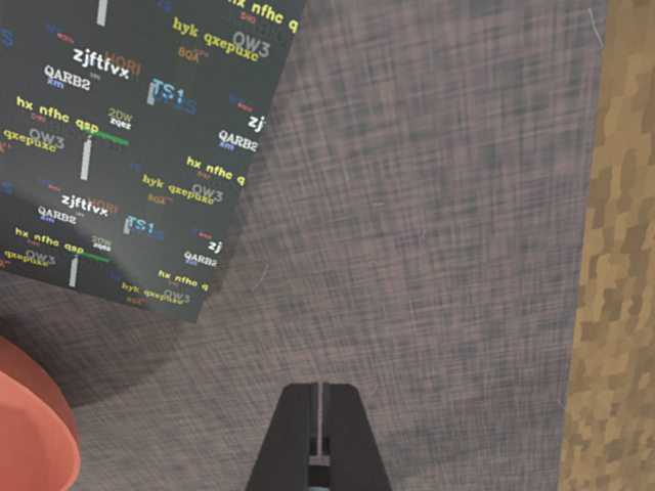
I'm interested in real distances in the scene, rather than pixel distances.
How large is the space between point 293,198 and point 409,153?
0.187 feet

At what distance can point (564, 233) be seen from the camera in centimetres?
23.0

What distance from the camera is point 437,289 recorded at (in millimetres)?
252

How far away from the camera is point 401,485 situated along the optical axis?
0.379 m

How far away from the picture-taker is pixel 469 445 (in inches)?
13.52

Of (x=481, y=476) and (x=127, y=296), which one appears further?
(x=481, y=476)

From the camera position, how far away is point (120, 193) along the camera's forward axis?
0.675 feet

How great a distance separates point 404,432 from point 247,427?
0.112 metres

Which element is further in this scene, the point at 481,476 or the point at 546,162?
the point at 481,476

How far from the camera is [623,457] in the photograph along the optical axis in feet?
5.024

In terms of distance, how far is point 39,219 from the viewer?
21.4cm

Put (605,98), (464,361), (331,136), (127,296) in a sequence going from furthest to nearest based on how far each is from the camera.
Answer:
(605,98)
(464,361)
(127,296)
(331,136)

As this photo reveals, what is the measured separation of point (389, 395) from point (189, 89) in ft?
0.738

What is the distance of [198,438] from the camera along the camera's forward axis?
0.340m

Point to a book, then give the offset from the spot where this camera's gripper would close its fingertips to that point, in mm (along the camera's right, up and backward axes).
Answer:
[131, 139], offset (-78, 81, -71)

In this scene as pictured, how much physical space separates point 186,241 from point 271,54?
0.097 metres

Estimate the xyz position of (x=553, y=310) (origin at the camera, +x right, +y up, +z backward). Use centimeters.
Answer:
(12.6, -3.6, -26.1)

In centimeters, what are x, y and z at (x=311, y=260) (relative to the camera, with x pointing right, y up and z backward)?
(-0.8, -0.8, -24.1)
